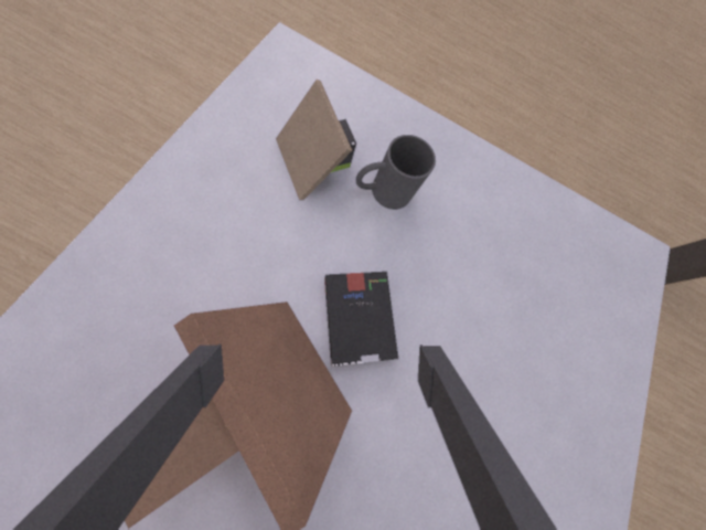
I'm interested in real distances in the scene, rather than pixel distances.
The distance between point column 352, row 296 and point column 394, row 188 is 16cm.
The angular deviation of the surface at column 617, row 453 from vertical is 90 degrees.
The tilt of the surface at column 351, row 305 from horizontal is 0 degrees.
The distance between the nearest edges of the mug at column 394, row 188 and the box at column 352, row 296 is 11cm.
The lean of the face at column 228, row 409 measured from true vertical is 67 degrees.
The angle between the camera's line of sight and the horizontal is 71 degrees.
